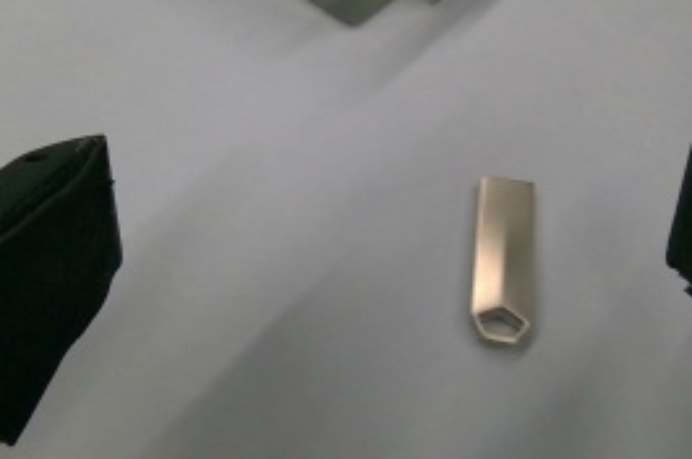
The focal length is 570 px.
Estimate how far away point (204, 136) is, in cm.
14.8
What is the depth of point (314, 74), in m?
0.160
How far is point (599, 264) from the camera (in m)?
0.120
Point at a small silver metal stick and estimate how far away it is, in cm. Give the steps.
Position in the image: (502, 262)
Endpoints: (473, 260), (534, 260)
Apparent size = 534 - 473 = 61 px
Actual size ≈ 1.3 cm
Distance from the camera = focal length · actual size / apparent size = 570 · 1.3 / 61 = 12.1 cm
